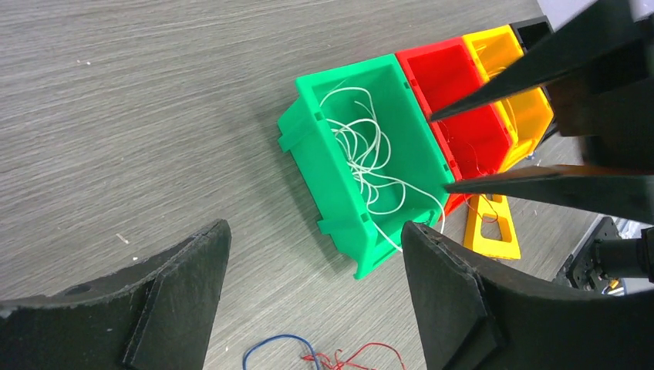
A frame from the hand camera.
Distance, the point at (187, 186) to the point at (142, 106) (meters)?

0.08 m.

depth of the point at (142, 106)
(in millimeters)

279 mm.

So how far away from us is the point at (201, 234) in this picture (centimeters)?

12 cm.

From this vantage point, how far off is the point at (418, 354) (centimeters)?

36 cm.

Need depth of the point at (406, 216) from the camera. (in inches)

14 in.

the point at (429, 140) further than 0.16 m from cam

Yep.

